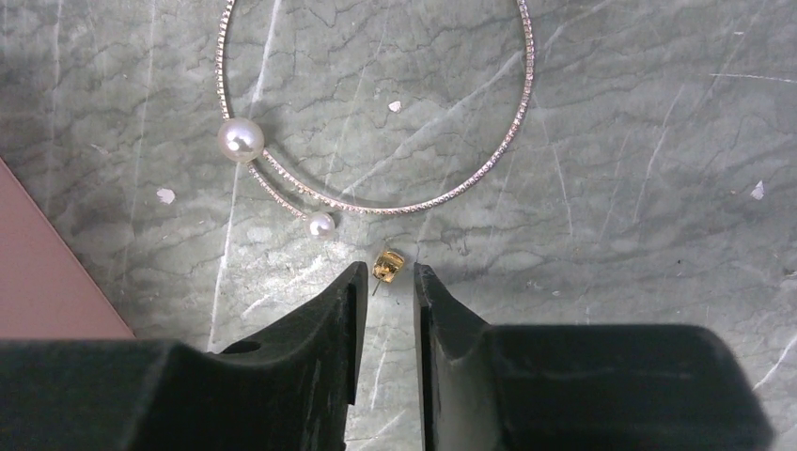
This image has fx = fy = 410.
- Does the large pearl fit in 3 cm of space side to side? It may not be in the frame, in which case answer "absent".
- Yes
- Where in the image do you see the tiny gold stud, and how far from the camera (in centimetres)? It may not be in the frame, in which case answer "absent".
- (387, 264), 16.1 cm
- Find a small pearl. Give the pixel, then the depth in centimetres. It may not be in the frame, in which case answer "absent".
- (322, 225), 15.2 cm
